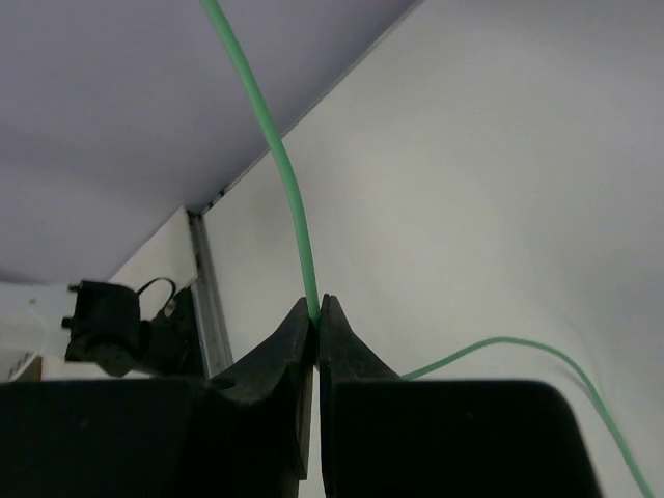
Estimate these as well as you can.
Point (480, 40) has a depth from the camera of 44.0 centimeters.
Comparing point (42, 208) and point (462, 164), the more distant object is point (42, 208).
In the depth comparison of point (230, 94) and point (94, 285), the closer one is point (94, 285).
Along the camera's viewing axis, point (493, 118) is 38.6 centimeters out.
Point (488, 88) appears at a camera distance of 40.5 centimeters.
